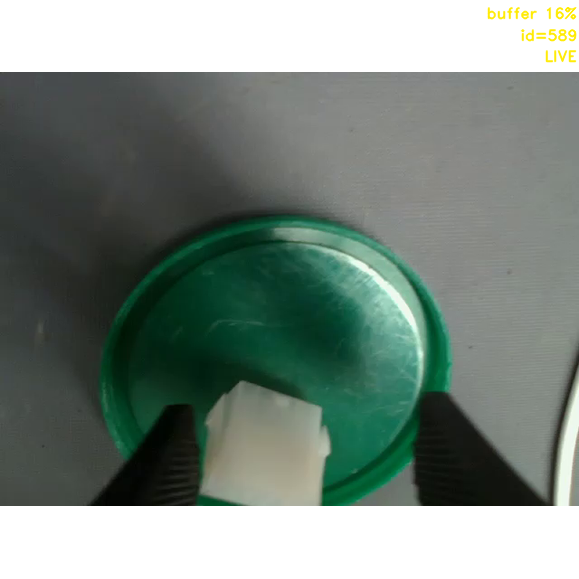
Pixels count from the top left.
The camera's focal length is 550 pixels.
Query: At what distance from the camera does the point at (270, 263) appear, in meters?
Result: about 0.137 meters
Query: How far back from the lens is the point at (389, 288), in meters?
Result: about 0.142 meters
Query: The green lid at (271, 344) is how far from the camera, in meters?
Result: about 0.145 meters
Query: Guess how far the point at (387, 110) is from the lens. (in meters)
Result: about 0.125 meters
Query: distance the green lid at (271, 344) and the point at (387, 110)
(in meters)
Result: about 0.064 meters
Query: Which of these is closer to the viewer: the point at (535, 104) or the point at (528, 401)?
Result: the point at (535, 104)
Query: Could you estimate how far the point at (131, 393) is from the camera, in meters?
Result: about 0.147 meters
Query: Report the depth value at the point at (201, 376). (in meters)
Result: about 0.146 meters
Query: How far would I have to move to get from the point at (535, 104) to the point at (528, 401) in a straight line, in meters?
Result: about 0.083 meters
